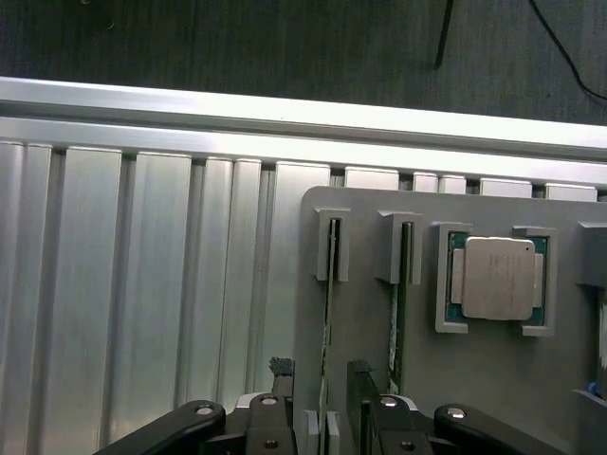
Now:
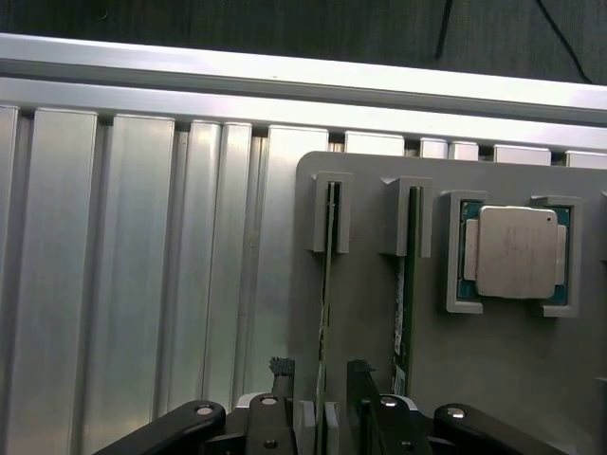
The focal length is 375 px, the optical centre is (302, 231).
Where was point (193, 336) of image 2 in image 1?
[209, 351]
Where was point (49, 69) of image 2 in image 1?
[79, 111]
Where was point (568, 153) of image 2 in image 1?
[547, 185]
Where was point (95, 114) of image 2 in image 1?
[120, 152]
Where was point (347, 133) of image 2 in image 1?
[347, 168]
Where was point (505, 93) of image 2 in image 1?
[491, 131]
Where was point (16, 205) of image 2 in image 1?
[50, 234]
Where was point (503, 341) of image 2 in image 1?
[487, 357]
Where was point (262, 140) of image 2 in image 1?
[270, 173]
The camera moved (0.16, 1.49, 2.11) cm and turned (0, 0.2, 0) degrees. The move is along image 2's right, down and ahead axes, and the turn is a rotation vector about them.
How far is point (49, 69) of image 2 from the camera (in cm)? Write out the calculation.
Same point in image 1: (79, 111)
Lens distortion: small
Without the rotation = (79, 111) rotated by (0, -0.2, 0) degrees = (77, 111)
Shift in y = 111 - 69 = 42 px
Pixels from centre = 111 - 231 = -120 px
Depth = (focal length * move down - pixels from centre * move ahead) / shift = (375 * 1.49 - (-120) * 2.11) / 42 = (558.75 - (-253.2)) / 42 = 811.95 / 42 = 19.3 cm
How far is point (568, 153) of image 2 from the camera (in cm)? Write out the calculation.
Same point in image 1: (547, 185)
Lens distortion: small
Without the rotation = (547, 185) rotated by (0, -0.2, 0) degrees = (545, 185)
Shift in y = 185 - 153 = 32 px
Pixels from centre = 185 - 231 = -46 px
Depth = (focal length * move down - pixels from centre * move ahead) / shift = (375 * 1.49 - (-46) * 2.11) / 32 = (558.75 - (-97.06)) / 32 = 655.81 / 32 = 20.5 cm
